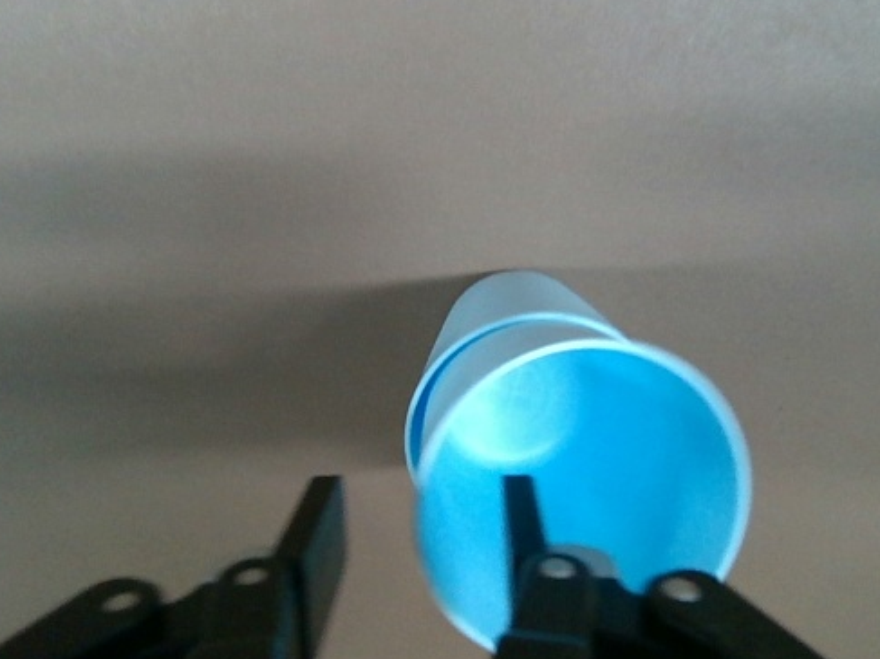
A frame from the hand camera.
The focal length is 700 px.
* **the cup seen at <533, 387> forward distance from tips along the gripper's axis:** 9 centimeters
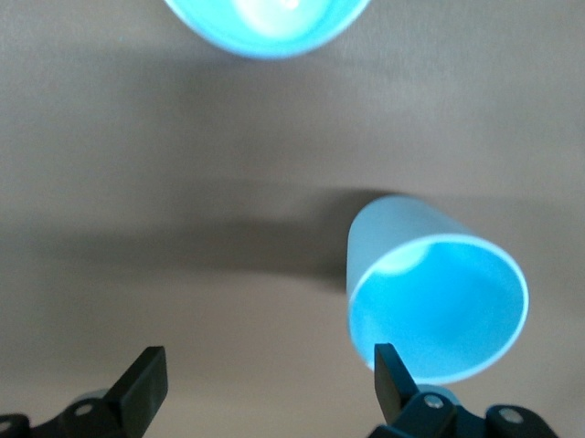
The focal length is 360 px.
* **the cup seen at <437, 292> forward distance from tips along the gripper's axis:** 4 centimeters
